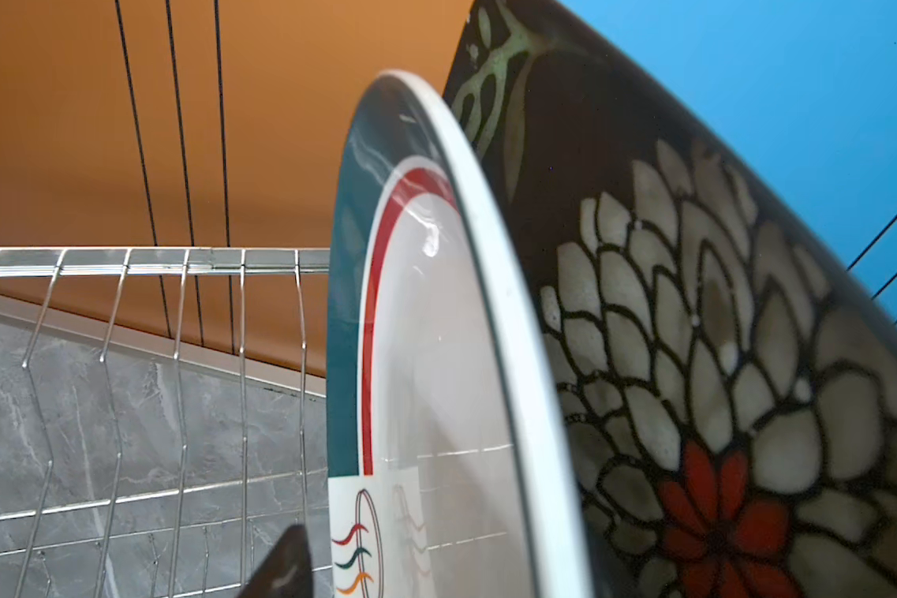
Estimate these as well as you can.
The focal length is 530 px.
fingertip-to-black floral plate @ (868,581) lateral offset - 55 millimetres right
